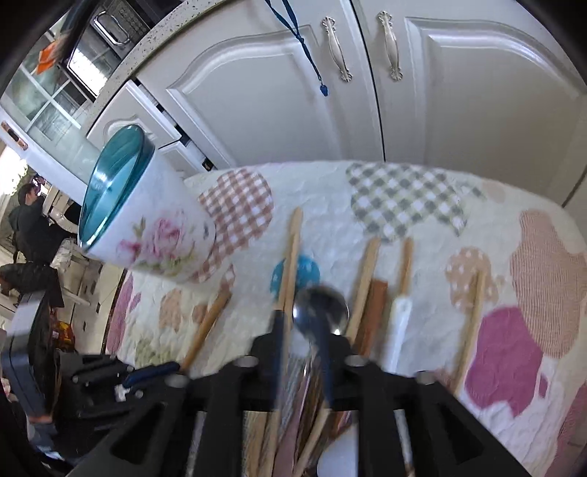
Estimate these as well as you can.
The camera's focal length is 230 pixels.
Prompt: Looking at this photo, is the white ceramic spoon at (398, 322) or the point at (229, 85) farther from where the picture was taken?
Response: point at (229, 85)

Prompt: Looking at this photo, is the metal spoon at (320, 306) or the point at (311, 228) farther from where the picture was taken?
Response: point at (311, 228)

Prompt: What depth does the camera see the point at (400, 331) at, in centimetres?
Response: 13.0

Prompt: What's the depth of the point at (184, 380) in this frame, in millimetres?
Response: 67

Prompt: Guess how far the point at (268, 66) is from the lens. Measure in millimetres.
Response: 251

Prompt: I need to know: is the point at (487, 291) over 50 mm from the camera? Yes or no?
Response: yes

